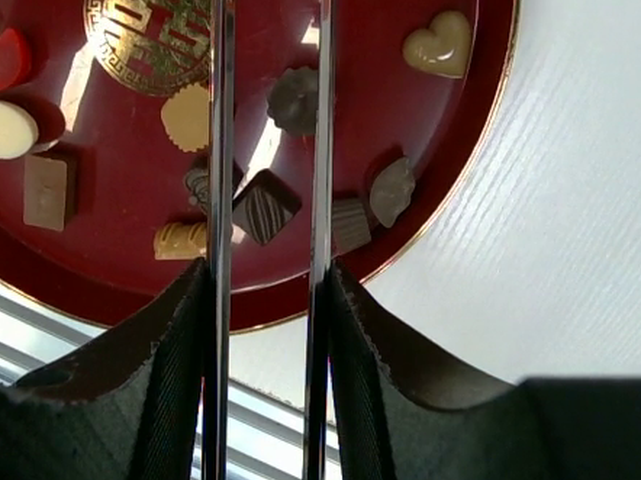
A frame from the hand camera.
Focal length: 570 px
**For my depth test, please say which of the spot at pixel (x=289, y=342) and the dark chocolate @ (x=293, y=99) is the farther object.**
the spot at pixel (x=289, y=342)

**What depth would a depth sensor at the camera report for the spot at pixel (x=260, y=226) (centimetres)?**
26.4 centimetres

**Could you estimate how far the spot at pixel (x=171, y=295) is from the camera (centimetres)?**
11.3 centimetres

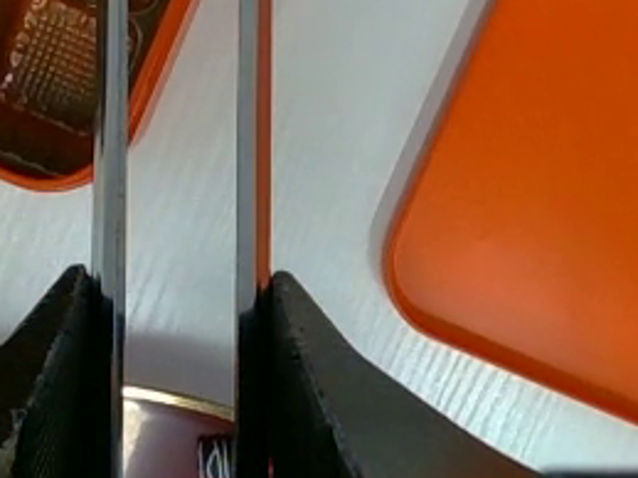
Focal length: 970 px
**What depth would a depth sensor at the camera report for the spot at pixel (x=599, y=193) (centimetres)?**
29.3 centimetres

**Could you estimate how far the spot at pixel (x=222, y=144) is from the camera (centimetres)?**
28.1 centimetres

